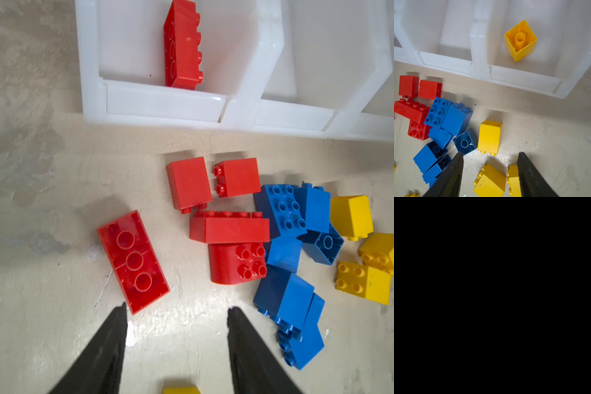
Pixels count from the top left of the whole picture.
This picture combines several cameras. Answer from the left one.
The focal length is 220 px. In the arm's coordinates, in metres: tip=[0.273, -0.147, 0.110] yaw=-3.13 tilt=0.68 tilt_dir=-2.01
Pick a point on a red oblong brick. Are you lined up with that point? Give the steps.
Red oblong brick: pixel (133, 260)
Going straight down, the gripper lands at: (141, 280)
Offset right in the picture ~ -0.007 m
Offset up in the picture ~ 0.014 m
Picture right, in the arm's axes = (cos(yaw), sin(yaw)) = (cos(-3.13), sin(-3.13)) = (-1.000, -0.012)
Picture up, in the arm's axes = (-sin(yaw), cos(yaw)) = (0.012, -1.000)
Move = offset right * picture right + offset up * picture up = -0.007 * (-1.000, -0.012) + 0.014 * (0.012, -1.000) = (0.007, -0.014) m
Goal = tip + move = (0.273, -0.147) + (0.007, -0.014) = (0.280, -0.161) m
Length of the move = sqrt(0.007**2 + (-0.014)**2) = 0.016 m
Lined up (within 0.02 m)? 0.016 < 0.02, so yes
